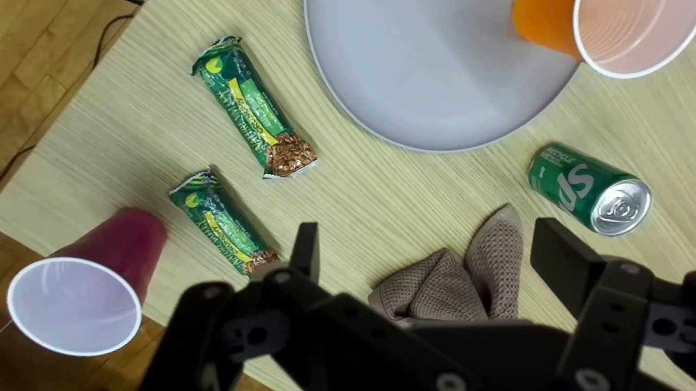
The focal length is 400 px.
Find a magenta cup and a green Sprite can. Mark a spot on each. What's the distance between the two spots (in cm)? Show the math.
Magenta cup: at (131, 245), depth ~ 33.9 cm
Green Sprite can: at (576, 182), depth ~ 34.8 cm
Difference across the image ~ 38.9 cm
Depth difference = 34.8 - 33.9 = 0.9 cm
Distance = sqrt(difference across the image**2 + depth difference**2) = sqrt(38.9**2 + 0.9**2) = 38.9 cm
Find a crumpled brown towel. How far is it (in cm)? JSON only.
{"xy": [435, 288], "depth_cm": 42.7}
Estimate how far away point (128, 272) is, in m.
0.309
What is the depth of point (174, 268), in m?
0.429
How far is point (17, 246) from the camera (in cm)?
117.1
